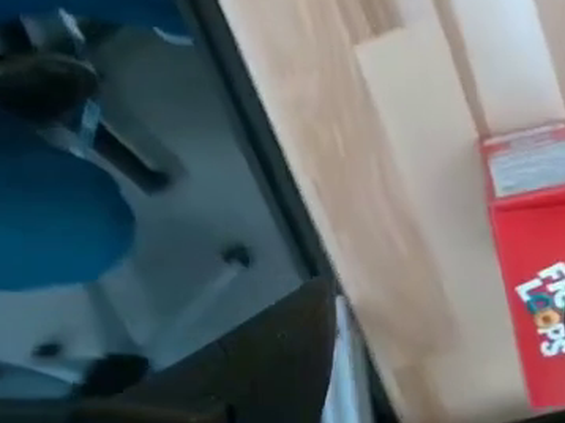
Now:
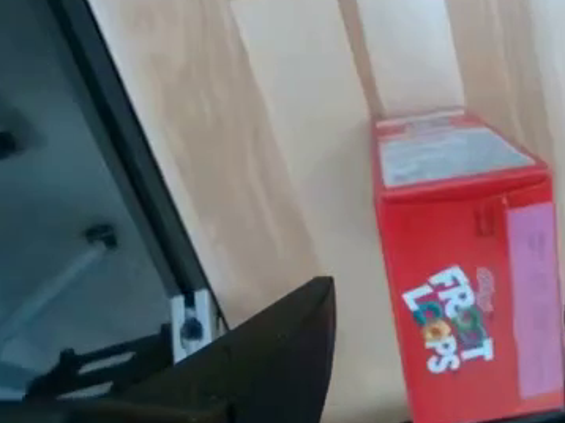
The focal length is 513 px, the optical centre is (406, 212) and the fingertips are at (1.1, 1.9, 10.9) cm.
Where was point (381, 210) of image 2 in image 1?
[493, 217]
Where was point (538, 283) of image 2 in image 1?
out of view
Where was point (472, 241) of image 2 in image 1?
out of view
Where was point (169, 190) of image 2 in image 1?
[307, 209]
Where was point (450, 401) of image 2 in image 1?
[564, 382]
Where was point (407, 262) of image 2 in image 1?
[518, 260]
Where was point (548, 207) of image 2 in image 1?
out of view
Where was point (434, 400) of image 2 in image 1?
[549, 380]
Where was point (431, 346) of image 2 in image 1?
[543, 332]
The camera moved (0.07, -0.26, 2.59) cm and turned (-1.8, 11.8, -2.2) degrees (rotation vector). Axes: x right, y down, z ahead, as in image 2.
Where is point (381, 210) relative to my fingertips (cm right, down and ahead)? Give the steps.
In image 1: (493, 217)
Lens distortion: small
Without the rotation = (493, 217) rotated by (1.8, -11.8, 2.2) degrees = (387, 202)
Shift in y = 202 - 210 = -8 px, too small to triangulate
Depth by eye ≈ 11.9 cm
Right of the camera = (x - centre x) · depth / focal length = (381 - 406) · 11.9 / 513 = -0.6 cm
Down from the camera = (y - centre y) · depth / focal length = (210 - 212) · 11.9 / 513 = 0.0 cm
From the fingertips = (right, down, depth) - fingertips = (-0.6, 0.0, 11.9) - (1.1, 1.9, 10.9) = (-1.7, -1.9, 1.0) cm
Is that point where the fingertips would close? no
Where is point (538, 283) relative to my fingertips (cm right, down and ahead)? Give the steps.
In image 1: out of view, so can't triangulate
Depth by eye ≈ 12.5 cm
Right of the camera = (x - centre x) · depth / focal length = (538 - 406) · 12.5 / 513 = 3.2 cm
Down from the camera = (y - centre y) · depth / focal length = (283 - 212) · 12.5 / 513 = 1.7 cm
From the fingertips = (right, down, depth) - fingertips = (3.2, 1.7, 12.5) - (1.1, 1.9, 10.9) = (2.1, -0.2, 1.6) cm
Is that point where the fingertips would close? no
